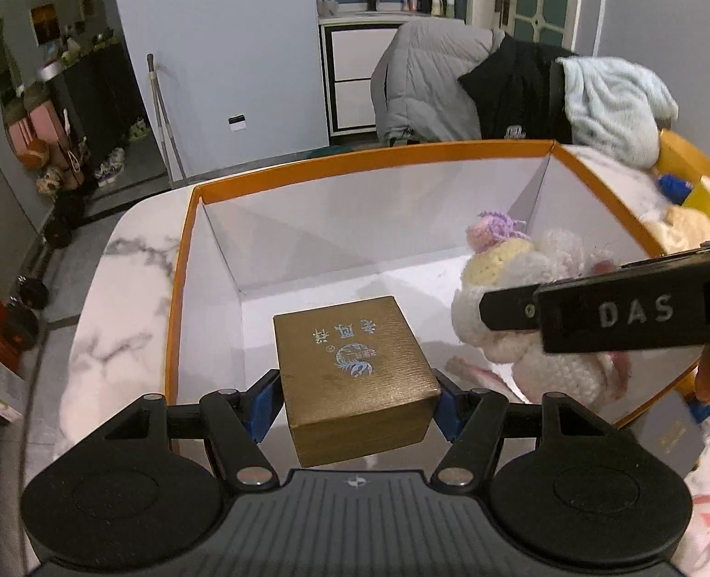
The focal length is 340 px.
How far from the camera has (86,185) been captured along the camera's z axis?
1.911 meters

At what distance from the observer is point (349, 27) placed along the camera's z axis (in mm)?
1337

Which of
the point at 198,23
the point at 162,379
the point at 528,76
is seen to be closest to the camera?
the point at 162,379

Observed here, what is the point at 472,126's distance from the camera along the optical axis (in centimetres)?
75.0

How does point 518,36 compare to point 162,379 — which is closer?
point 162,379

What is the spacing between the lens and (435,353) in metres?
0.250

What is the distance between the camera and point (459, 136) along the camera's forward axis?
780mm

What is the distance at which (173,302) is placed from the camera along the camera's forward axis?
0.146 metres

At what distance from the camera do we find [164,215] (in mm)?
387

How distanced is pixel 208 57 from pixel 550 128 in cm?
148.3

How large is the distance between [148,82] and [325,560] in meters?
1.822

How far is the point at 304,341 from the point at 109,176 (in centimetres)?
276.4

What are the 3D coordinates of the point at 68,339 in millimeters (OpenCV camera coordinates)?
(-1294, 223, 1133)

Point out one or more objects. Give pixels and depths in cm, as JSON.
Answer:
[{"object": "gold case", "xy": [356, 368], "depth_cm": 12.6}, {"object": "crocheted bunny", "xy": [561, 376], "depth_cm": 12.0}, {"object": "orange box", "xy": [356, 159], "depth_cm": 22.7}]

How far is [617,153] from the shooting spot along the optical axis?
45.8 centimetres

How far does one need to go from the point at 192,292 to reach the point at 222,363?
5.1cm

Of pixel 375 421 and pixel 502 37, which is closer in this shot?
pixel 375 421

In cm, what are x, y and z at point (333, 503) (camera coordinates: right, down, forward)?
(-0.4, 3.9, 5.3)
